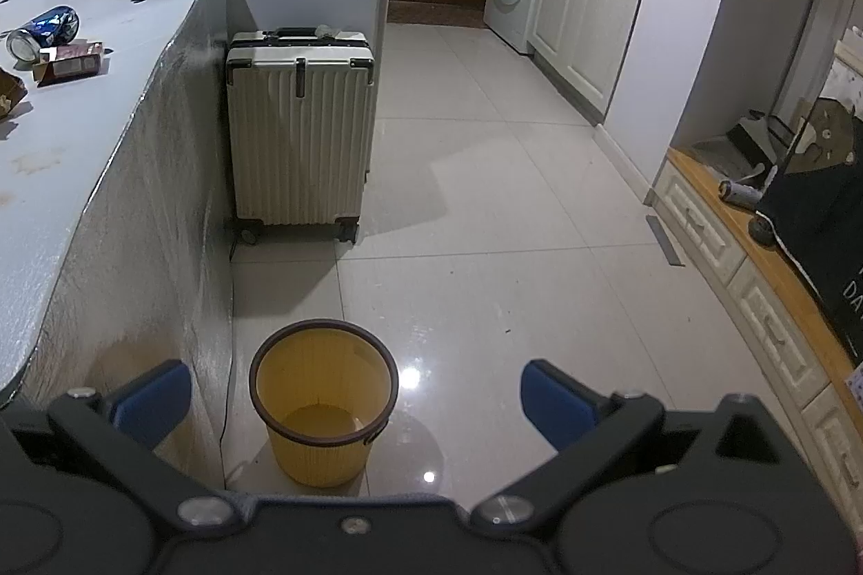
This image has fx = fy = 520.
Prompt: Can u tell how long the suitcase at x=300, y=90 is
Response: 52.2 cm

Prompt: Let's figure out how wide the suitcase at x=300, y=90 is.
Response: 34.6 cm

Prompt: For the log: distance between the can at x=56, y=28 and the yellow bin at x=323, y=379?
Response: 79.1 cm

Prompt: Tell me the distance from the viewpoint to the suitcase at x=300, y=90.
Response: 114.2 cm

